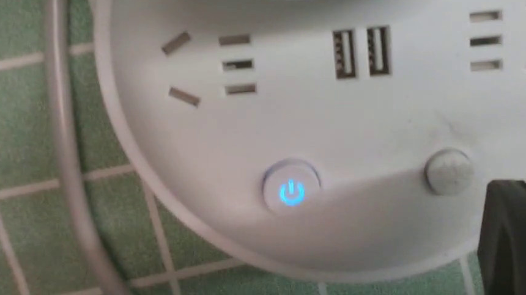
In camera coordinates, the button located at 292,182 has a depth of 6 in.
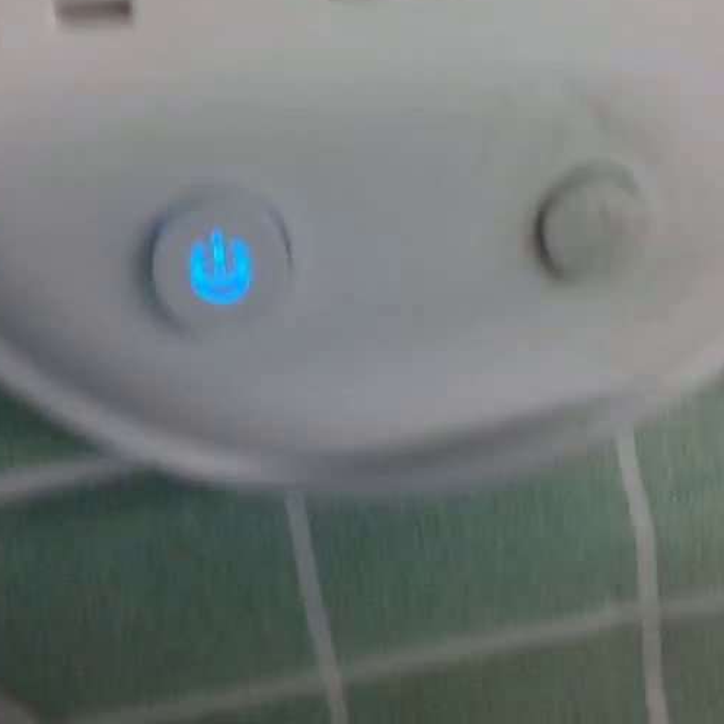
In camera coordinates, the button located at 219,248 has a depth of 6 in.
